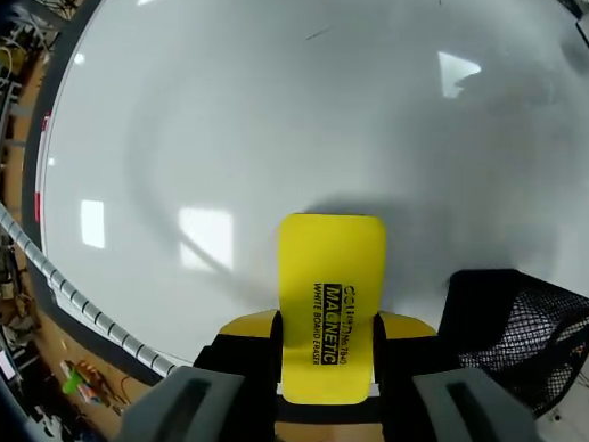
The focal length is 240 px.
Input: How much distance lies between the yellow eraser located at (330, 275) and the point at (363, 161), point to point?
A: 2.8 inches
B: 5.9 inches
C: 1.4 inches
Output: A
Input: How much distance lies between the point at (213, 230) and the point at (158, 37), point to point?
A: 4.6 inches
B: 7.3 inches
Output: B
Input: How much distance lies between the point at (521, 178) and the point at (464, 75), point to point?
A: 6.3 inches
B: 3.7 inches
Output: B
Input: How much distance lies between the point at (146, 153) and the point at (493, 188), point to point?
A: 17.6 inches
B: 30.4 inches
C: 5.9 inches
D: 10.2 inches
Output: D
